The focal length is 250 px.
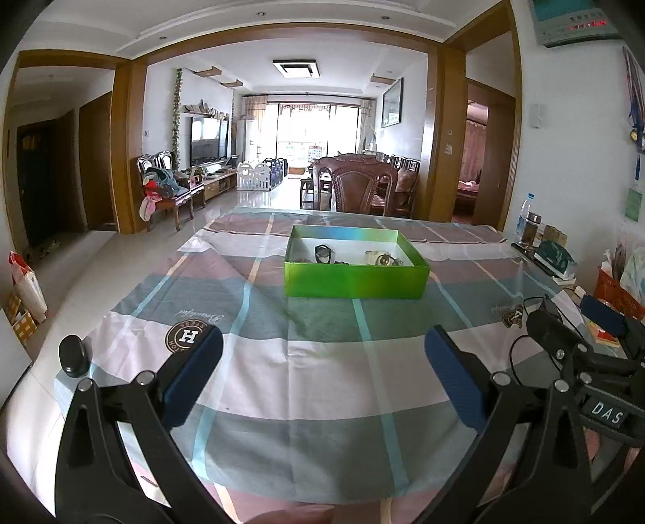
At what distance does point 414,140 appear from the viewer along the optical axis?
2920 mm

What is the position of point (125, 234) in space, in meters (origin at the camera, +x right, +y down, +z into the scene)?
(-2.701, -0.291, 2.576)

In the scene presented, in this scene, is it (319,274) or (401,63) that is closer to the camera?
(319,274)

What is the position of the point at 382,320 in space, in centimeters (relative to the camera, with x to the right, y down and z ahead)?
(10.2, 11.2, 41.0)

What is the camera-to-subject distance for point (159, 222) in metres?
2.993

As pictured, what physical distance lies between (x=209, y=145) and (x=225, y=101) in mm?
1258

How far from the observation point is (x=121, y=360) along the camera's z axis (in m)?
0.253

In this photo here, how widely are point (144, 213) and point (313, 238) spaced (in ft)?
9.801

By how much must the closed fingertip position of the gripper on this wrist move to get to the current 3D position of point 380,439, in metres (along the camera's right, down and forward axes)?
(0.064, 0.170, 0.084)

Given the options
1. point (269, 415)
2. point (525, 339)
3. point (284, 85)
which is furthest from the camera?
point (284, 85)

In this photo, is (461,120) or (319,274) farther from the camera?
(461,120)

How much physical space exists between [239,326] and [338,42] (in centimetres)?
368.9

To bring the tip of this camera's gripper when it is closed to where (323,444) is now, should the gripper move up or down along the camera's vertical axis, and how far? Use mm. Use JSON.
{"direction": "down", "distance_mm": 168}

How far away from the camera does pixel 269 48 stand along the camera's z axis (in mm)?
2647

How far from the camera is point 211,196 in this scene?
395.4cm

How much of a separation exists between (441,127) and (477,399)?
261.6 centimetres

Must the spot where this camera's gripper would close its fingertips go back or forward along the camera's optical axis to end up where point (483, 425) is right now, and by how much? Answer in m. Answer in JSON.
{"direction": "back", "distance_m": 0.077}

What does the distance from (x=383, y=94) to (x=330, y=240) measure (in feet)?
17.975

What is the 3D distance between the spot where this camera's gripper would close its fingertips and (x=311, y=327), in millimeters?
268

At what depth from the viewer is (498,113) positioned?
2353mm

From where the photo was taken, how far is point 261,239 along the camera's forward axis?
2.261 feet

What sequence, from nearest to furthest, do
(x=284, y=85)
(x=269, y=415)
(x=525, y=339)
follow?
(x=269, y=415)
(x=525, y=339)
(x=284, y=85)

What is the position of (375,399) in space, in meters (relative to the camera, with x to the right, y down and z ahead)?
(0.066, 0.179, 0.267)

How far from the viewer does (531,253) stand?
68.6 cm

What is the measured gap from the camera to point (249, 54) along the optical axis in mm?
2805

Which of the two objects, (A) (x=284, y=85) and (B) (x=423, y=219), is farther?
(A) (x=284, y=85)

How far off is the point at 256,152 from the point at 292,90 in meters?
1.791
